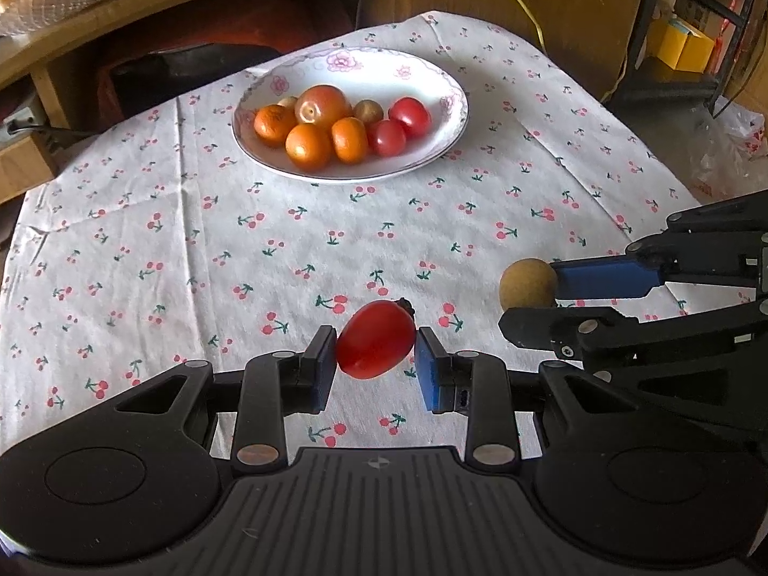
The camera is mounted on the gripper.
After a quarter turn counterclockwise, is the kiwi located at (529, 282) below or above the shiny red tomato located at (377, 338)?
above
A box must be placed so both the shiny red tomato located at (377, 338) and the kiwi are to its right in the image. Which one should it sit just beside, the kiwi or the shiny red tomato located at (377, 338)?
the shiny red tomato
